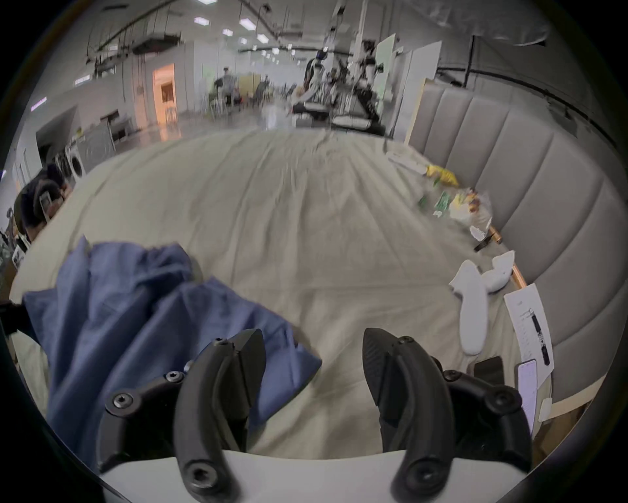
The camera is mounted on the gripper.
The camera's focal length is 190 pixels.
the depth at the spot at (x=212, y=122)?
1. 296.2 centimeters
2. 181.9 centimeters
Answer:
1.
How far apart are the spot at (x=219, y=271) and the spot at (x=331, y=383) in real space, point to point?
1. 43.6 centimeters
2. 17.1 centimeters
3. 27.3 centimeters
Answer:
2.
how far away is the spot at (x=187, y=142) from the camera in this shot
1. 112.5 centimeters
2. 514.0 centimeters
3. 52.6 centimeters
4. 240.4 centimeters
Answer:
3.
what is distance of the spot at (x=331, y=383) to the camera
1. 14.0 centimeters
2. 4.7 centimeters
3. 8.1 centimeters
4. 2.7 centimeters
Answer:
1.
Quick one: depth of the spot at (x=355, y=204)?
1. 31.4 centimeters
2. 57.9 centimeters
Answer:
1.
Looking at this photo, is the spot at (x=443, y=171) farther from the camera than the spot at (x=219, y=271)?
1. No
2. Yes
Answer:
2.
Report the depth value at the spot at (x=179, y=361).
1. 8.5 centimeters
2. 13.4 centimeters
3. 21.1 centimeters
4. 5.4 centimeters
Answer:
2.
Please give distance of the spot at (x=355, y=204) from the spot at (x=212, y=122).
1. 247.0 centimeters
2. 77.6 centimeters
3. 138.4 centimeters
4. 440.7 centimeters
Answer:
4.
